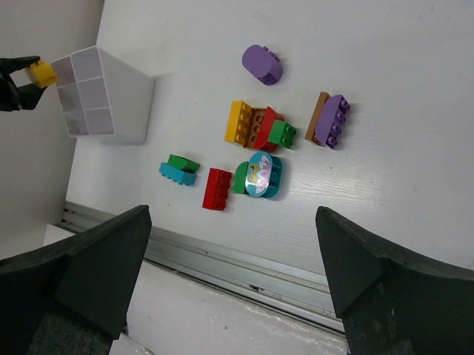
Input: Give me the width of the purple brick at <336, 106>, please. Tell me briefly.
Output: The real-world width of the purple brick at <336, 106> is close to 3.0 centimetres.
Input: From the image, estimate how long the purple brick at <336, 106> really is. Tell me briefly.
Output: The estimate for the length of the purple brick at <336, 106> is 6.1 centimetres.
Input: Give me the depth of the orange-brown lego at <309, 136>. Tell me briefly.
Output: From the lens, the orange-brown lego at <309, 136> is about 36.3 centimetres away.
